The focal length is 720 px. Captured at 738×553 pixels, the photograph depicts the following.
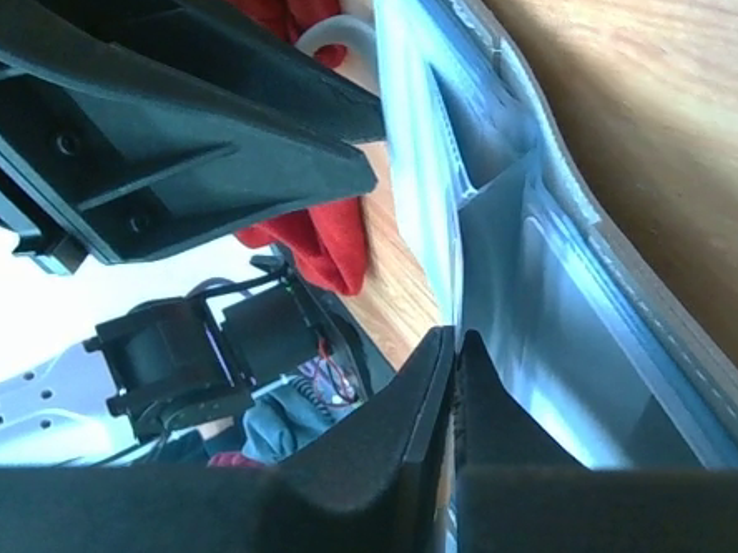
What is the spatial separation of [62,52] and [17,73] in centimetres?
1.2

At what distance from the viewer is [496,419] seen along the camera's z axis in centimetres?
9.3

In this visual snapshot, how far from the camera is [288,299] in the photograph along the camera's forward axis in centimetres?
53.0

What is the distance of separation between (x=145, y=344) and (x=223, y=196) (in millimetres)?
310

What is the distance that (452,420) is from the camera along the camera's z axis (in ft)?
0.339

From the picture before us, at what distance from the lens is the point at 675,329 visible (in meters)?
0.100

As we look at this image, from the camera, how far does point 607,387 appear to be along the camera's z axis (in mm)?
120

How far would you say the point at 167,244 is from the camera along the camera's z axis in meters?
0.219

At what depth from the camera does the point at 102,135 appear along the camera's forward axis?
20.4cm

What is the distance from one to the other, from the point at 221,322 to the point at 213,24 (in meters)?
0.345

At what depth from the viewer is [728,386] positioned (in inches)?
3.70

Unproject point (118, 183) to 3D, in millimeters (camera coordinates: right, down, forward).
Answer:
(-66, -26, 206)

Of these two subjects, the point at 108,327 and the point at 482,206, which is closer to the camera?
the point at 482,206

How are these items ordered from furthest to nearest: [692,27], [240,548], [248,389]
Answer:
[248,389] → [692,27] → [240,548]

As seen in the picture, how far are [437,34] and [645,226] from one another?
0.056m

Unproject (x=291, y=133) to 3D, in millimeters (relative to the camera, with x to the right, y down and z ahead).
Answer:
(-19, -37, 188)

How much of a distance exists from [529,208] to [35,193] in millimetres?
140

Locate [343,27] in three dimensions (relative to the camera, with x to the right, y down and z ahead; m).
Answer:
(-0.007, -0.073, 0.211)

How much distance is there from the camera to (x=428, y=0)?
0.143m

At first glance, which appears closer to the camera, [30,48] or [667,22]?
[667,22]

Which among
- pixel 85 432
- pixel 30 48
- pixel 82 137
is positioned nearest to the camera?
pixel 30 48

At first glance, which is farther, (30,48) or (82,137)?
(82,137)

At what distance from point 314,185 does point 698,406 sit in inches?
4.95
